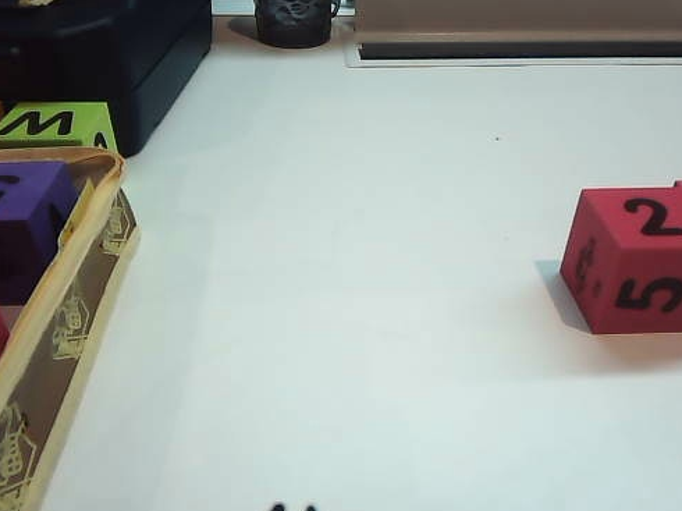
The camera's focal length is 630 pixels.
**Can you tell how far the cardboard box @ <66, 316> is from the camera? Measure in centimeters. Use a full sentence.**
Seen from the camera, the cardboard box @ <66, 316> lies at a depth of 26.4 centimeters.

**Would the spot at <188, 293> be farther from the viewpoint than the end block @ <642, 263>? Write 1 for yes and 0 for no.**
1

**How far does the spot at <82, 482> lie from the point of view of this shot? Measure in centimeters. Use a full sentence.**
The distance between the lens and the spot at <82, 482> is 23.4 centimeters.

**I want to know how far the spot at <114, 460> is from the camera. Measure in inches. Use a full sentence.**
The spot at <114, 460> is at a depth of 9.5 inches.

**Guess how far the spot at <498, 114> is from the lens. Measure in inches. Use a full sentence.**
The range from the camera to the spot at <498, 114> is 19.7 inches.

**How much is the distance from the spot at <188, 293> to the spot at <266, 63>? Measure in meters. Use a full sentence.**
Between the spot at <188, 293> and the spot at <266, 63>, the distance is 0.331 meters.

